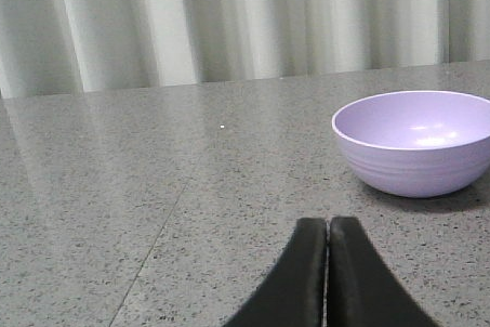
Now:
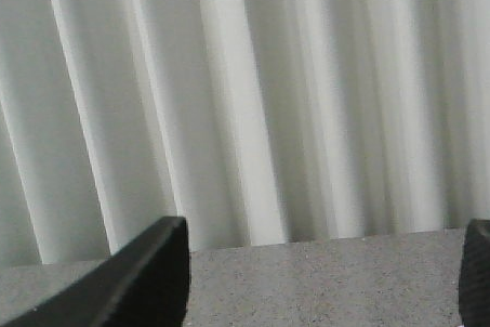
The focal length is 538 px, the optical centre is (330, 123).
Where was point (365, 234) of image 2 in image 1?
[283, 75]
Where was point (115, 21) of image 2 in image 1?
out of view
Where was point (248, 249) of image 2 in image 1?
[156, 88]
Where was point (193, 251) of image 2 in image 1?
[94, 90]
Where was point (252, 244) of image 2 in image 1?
[161, 84]
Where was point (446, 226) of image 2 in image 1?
[367, 68]
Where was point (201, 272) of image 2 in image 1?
[101, 104]
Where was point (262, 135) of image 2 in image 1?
out of view
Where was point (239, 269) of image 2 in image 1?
[144, 100]
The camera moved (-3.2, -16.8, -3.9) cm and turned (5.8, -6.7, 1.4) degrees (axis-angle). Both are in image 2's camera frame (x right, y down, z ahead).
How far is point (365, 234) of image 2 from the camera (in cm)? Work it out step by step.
In image 1: (283, 75)
Lens distortion: small
Corrected for the turn = (283, 75) rotated by (-5.8, 6.7, -1.4) degrees = (346, 130)
Shift in y = 130 - 234 = -104 px
Pixels from centre = 130 - 123 = 7 px
Depth = (focal length * move down - pixels from centre * move ahead) / shift = (538 * (-16.8) - 7 * (-3.9)) / (-104) = (-9038.4 - (-27.3)) / (-104) = -9011.1 / (-104) = 86.6 cm
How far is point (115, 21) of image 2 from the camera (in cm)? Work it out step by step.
In image 1: out of view, so can't triangulate
Depth by eye: about 82.8 cm
